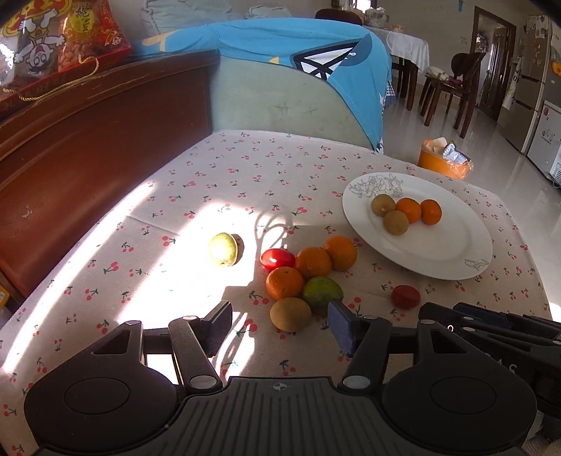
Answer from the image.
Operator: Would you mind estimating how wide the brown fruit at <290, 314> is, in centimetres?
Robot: about 3.2 centimetres
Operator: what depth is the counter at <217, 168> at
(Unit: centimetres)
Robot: about 37.1 centimetres
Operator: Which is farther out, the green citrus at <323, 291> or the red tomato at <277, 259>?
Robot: the red tomato
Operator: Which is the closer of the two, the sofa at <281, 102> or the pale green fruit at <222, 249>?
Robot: the pale green fruit
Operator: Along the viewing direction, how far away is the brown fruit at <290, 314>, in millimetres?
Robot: about 190 millimetres
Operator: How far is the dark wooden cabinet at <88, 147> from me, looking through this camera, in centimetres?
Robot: about 23.4 centimetres
